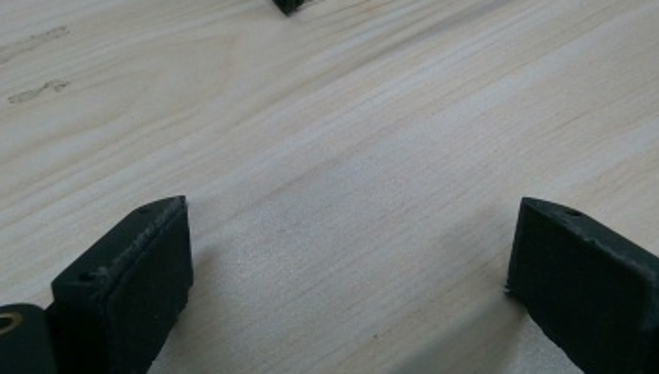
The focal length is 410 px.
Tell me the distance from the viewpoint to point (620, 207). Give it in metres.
Roughly 0.124 metres.
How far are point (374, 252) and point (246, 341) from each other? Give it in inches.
Roughly 1.7 inches.
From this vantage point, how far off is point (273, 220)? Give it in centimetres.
Roughly 12.0 centimetres.
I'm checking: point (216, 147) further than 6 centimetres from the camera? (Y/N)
Y.
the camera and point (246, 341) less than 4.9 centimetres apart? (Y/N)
N.
